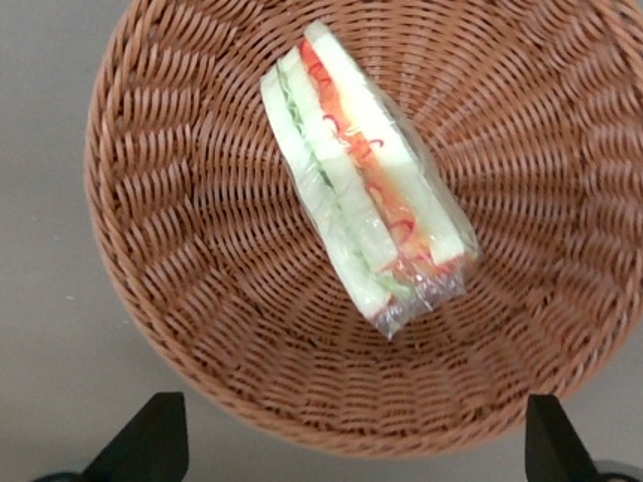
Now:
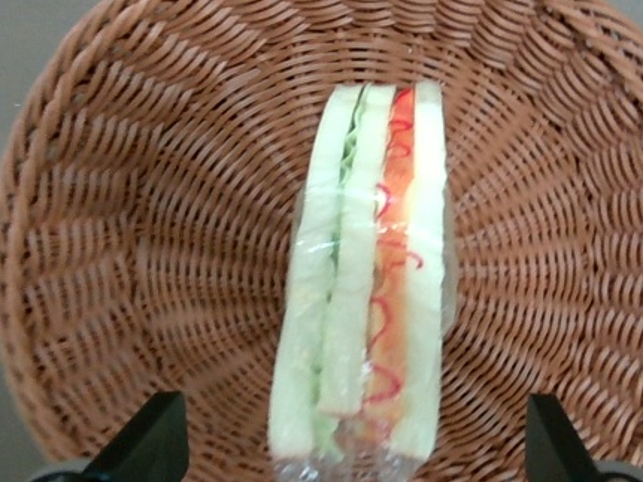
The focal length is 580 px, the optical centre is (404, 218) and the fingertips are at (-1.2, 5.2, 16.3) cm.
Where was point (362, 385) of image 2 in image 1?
[391, 241]
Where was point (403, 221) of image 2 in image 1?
[351, 125]
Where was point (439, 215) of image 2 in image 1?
[374, 102]
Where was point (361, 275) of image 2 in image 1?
[350, 179]
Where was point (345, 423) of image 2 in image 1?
[395, 268]
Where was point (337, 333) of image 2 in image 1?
[357, 223]
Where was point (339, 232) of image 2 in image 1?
[319, 164]
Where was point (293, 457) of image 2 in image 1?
[379, 310]
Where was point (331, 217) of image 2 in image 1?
[309, 159]
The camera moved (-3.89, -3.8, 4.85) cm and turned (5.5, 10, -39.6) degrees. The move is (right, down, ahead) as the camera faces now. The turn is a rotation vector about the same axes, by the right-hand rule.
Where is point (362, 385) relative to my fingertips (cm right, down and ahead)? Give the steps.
In image 1: (391, 241)
Lens distortion: small
Without the rotation = (391, 241) rotated by (-5.5, -10, 39.6) degrees = (265, 246)
Disparity in y = 246 - 385 = -139 px
Pixels from centre = 246 - 218 = 28 px
Depth = (focal length * move down - pixels from centre * move ahead) / disparity = (580 * (-3.8) - 28 * 4.85) / (-139) = (-2204 - 135.8) / (-139) = -2339.8 / (-139) = 16.8 cm
Right of the camera = (x - centre x) * depth / focal length = (362 - 404) * 16.8 / 580 = -1.2 cm
Down from the camera = (y - centre y) * depth / focal length = (385 - 218) * 16.8 / 580 = 4.8 cm
Offset = (right, down, depth) - fingertips = (-1.2, 4.8, 16.8) - (-1.2, 5.2, 16.3) = (0.0, -0.4, 0.5) cm
Between the fingers? maybe
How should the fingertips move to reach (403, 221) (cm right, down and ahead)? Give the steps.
In image 1: (351, 125)
Lens distortion: small
Without the rotation = (351, 125) rotated by (-5.5, -10, 39.6) degrees = (310, 130)
Disparity in x = 310 - 403 = -93 px
Pixels from centre = 310 - 404 = -94 px
Depth = (focal length * move right - pixels from centre * move ahead) / disparity = (580 * (-3.89) - (-94) * 4.85) / (-93) = (-2256.2 - (-455.9)) / (-93) = -1800.3 / (-93) = 19.4 cm
Right of the camera = (x - centre x) * depth / focal length = (403 - 404) * 19.4 / 580 = 0.0 cm
Down from the camera = (y - centre y) * depth / focal length = (221 - 218) * 19.4 / 580 = 0.1 cm
Offset = (right, down, depth) - fingertips = (0.0, 0.1, 19.4) - (-1.2, 5.2, 16.3) = (1.2, -5.1, 3.1) cm
Between the fingers? no
